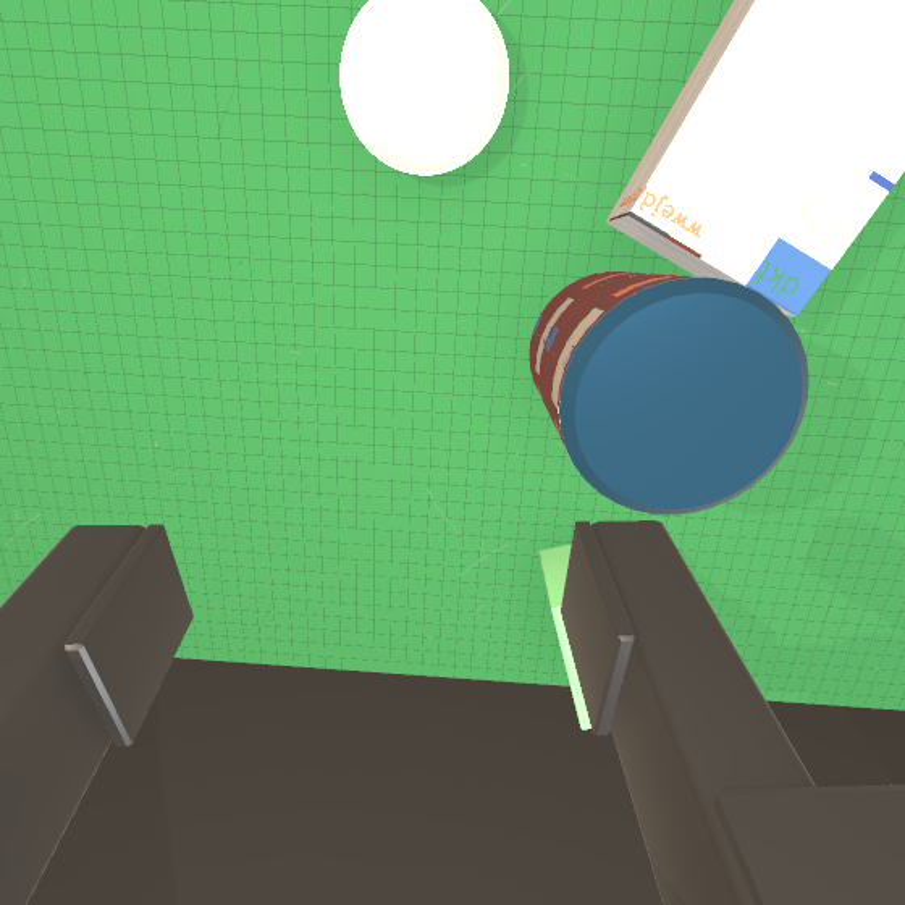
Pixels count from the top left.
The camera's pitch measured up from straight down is 20°.
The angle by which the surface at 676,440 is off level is 0°.
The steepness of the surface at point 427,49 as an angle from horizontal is 0°.
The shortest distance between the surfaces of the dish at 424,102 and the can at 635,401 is 6.8 cm.
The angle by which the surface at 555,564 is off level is 90°.
